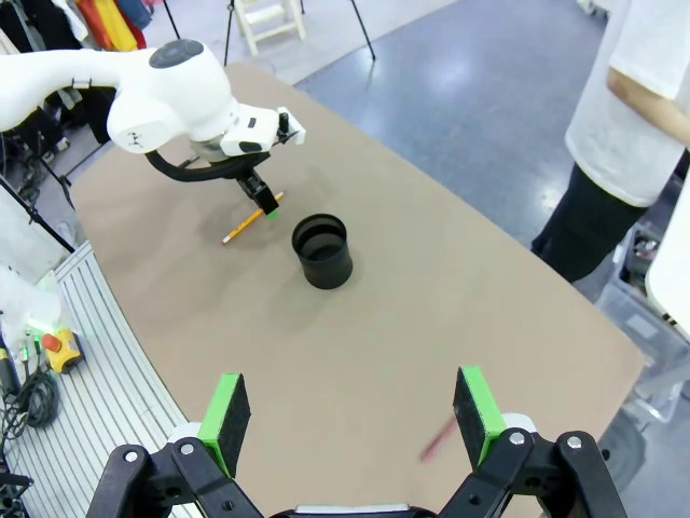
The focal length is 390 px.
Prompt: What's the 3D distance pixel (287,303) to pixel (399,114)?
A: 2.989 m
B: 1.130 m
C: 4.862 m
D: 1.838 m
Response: D

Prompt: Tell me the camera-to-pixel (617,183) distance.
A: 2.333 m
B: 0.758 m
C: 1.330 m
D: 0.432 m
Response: B

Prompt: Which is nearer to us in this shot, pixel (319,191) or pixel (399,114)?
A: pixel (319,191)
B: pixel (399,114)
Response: A

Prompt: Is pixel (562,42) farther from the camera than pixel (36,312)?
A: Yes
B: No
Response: A

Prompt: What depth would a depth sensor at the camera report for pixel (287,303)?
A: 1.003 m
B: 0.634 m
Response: B

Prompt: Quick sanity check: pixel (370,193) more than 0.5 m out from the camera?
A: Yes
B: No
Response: A

